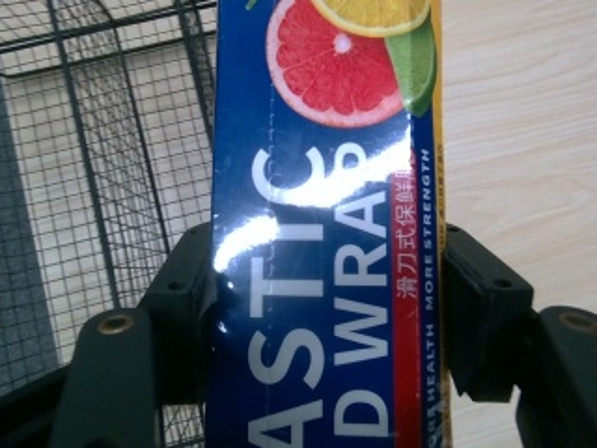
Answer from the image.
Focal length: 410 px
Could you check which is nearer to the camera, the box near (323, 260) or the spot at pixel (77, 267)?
The box near (323, 260)
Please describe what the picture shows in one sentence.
A black gripper holds a box of plastic food wrap decorated with citrus fruit, with a black wire basket to the left and a pale wood-grain surface behind.
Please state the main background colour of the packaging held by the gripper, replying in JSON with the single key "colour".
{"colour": "blue"}
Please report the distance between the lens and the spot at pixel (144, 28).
37.1 centimetres
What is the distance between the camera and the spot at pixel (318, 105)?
8.1 centimetres
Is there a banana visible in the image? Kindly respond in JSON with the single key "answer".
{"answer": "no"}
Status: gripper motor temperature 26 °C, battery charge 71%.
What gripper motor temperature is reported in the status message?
26 °C
